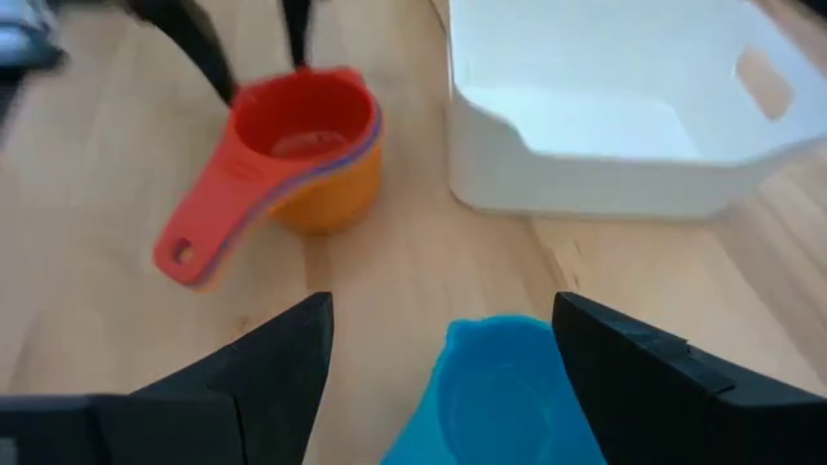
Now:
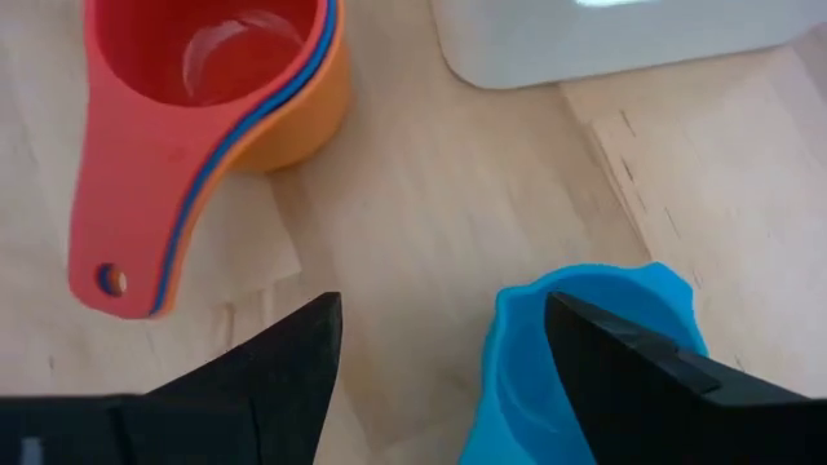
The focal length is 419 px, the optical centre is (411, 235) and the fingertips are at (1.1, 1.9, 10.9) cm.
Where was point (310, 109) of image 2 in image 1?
[350, 182]
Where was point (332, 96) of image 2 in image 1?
[365, 183]
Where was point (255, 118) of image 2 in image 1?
[313, 172]
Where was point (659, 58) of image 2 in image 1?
[605, 212]
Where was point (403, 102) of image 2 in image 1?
[414, 207]
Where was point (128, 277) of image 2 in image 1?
[194, 251]
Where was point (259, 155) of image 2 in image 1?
[305, 210]
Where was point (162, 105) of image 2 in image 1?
[258, 154]
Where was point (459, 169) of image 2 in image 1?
[445, 258]
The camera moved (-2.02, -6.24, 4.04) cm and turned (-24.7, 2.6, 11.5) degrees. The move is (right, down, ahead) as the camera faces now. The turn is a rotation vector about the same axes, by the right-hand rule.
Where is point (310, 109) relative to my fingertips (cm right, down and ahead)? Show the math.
In image 1: (350, 182)
Lens distortion: small
Corrected for the turn = (350, 182) rotated by (24.7, -2.6, -11.5) degrees = (287, -7)
Shift in y = -7 - 109 = -116 px
Pixels from centre = -7 - 235 = -242 px
Depth = (focal length * move down - pixels from centre * move ahead) / shift = (419 * (-6.24) - (-242) * 4.04) / (-116) = (-2614.56 - (-977.68)) / (-116) = -1636.88 / (-116) = 14.1 cm
Right of the camera = (x - centre x) * depth / focal length = (310 - 411) * 14.1 / 419 = -3.4 cm
Down from the camera = (y - centre y) * depth / focal length = (109 - 235) * 14.1 / 419 = -4.2 cm
From the fingertips = (right, down, depth) - fingertips = (-3.4, -4.2, 14.1) - (1.1, 1.9, 10.9) = (-4.5, -6.1, 3.2) cm
Between the fingers? no
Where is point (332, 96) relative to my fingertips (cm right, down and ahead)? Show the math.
In image 1: (365, 183)
Lens distortion: small
Corrected for the turn = (365, 183) rotated by (24.7, -2.6, -11.5) degrees = (305, -9)
Shift in y = -9 - 96 = -105 px
Pixels from centre = -9 - 235 = -244 px
Depth = (focal length * move down - pixels from centre * move ahead) / shift = (419 * (-6.24) - (-244) * 4.04) / (-105) = (-2614.56 - (-985.76)) / (-105) = -1628.8 / (-105) = 15.5 cm
Right of the camera = (x - centre x) * depth / focal length = (332 - 411) * 15.5 / 419 = -2.9 cm
Down from the camera = (y - centre y) * depth / focal length = (96 - 235) * 15.5 / 419 = -5.1 cm
From the fingertips = (right, down, depth) - fingertips = (-2.9, -5.1, 15.5) - (1.1, 1.9, 10.9) = (-4.0, -7.0, 4.6) cm
Between the fingers? no
